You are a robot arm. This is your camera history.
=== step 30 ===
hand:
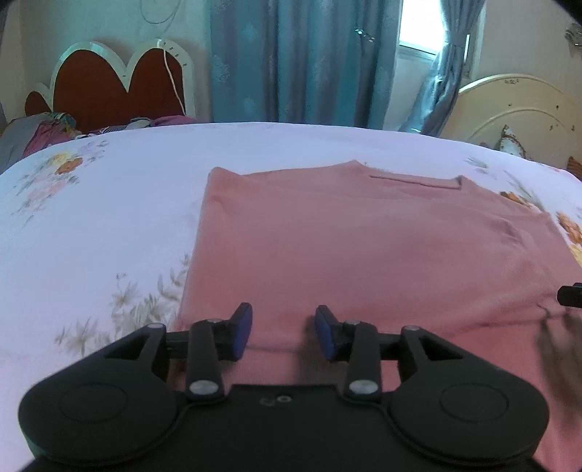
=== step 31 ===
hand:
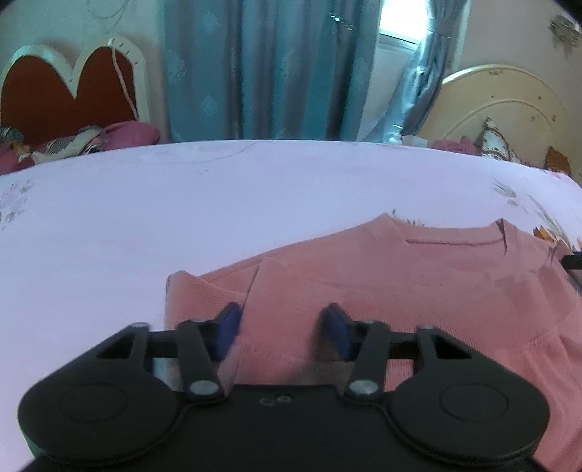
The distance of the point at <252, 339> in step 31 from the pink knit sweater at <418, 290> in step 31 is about 11.4 cm.
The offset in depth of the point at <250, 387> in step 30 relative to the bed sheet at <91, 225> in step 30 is -18.0 cm.
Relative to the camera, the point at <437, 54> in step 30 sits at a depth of 91.8 cm.
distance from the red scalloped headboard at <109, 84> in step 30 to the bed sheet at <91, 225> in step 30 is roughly 133.5 cm
